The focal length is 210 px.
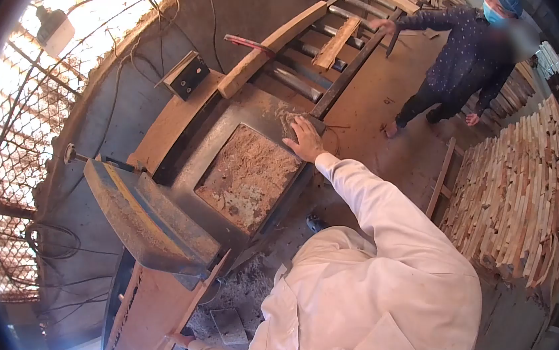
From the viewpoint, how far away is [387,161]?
157.5 cm

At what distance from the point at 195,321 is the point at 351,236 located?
180.6 centimetres

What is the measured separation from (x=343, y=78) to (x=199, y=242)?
2.618ft

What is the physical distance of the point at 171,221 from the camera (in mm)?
524

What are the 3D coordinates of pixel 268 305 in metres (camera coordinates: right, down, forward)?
(-0.030, 0.308, 0.413)

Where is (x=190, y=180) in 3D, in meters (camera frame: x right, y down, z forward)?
(-0.330, 0.019, 0.707)

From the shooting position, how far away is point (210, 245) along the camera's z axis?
19.70 inches

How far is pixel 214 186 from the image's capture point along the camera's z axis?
2.340 ft

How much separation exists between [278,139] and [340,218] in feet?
3.15

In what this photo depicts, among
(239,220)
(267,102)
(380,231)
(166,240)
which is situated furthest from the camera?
(267,102)

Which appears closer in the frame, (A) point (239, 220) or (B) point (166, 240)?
(B) point (166, 240)

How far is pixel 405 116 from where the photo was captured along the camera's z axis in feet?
4.59

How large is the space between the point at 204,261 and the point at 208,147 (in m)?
0.41

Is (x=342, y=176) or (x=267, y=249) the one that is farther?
(x=267, y=249)

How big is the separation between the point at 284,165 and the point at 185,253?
0.42 m

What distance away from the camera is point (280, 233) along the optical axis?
4.884 feet

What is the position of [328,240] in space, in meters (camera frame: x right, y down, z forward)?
(0.146, 0.195, 0.576)

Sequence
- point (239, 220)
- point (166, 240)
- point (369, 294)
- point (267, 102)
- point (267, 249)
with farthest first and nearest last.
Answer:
point (267, 249), point (267, 102), point (239, 220), point (166, 240), point (369, 294)

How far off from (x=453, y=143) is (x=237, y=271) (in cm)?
226.1

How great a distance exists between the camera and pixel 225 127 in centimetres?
74.4

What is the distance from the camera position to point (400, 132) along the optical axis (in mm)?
1601

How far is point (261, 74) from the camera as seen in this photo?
2.773 feet
